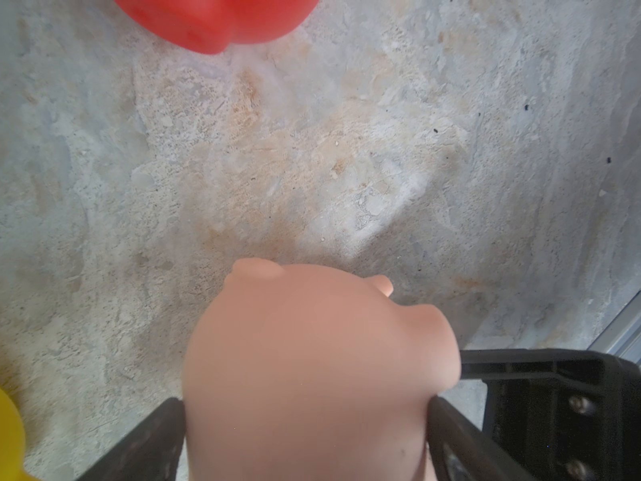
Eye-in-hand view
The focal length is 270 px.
- Can you tell how far the spot at (109,194) is from the camera? No need to be exact. Answer in a sentence.
- The spot at (109,194) is at a depth of 13 cm.
- i need the depth for the spot at (345,172)
No need to be exact. Answer in a sentence.
- Looking through the camera, the spot at (345,172) is about 16 cm away.
- Range to the spot at (488,324)? No need to be exact. Answer in a sentence.
- The picture puts the spot at (488,324) at a depth of 21 cm.
- distance from camera to the spot at (619,236)? No need to be exact. Answer in a sentence.
- In this image, the depth of the spot at (619,236) is roughly 23 cm.
- the depth at the spot at (75,312)? No need to be exact. Answer in a sentence.
- The distance from the camera to the spot at (75,312) is 13 cm.
- How far apart are the spot at (109,194) and the spot at (25,308) in real space, point to point? No need to be exact. Answer in a sentence.
- The straight-line distance between the spot at (109,194) and the spot at (25,308) is 7 cm.
- Please report the distance between the lens and the spot at (25,308). No need to be exact. Answer in a sentence.
- The camera is separated from the spot at (25,308) by 12 cm.
